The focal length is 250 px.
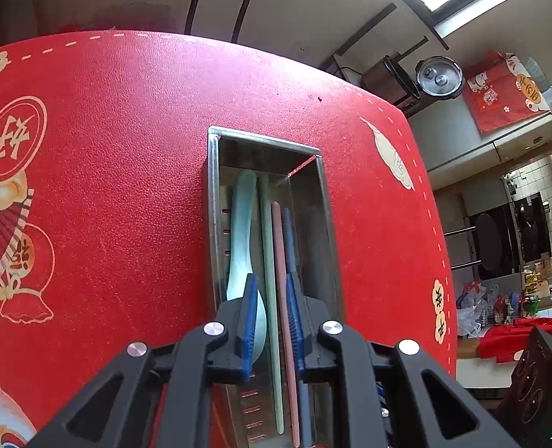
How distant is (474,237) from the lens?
2565mm

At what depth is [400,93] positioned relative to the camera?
35.22 inches

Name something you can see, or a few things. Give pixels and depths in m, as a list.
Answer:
- red desk [130,143]: 0.161 m
- steel tray [213,212]: 0.141 m

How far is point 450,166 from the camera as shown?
1289mm

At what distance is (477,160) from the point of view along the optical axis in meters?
1.18

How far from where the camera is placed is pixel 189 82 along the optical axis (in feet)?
0.66

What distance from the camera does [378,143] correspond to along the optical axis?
1.126 ft

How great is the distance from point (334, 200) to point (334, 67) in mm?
1142

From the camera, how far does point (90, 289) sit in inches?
4.90

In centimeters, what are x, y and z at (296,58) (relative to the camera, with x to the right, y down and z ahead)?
(10.9, -85.1, 107.3)

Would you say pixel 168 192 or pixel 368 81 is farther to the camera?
pixel 368 81

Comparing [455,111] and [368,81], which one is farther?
[455,111]

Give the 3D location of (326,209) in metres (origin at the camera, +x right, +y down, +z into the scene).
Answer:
(0.039, -0.011, 0.188)

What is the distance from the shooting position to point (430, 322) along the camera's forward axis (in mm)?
315

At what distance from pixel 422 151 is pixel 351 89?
4.729 feet

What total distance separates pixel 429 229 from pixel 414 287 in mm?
122

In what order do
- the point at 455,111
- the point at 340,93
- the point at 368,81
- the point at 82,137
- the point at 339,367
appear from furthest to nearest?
the point at 455,111, the point at 368,81, the point at 340,93, the point at 82,137, the point at 339,367

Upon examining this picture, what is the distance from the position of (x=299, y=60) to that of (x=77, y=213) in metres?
1.30
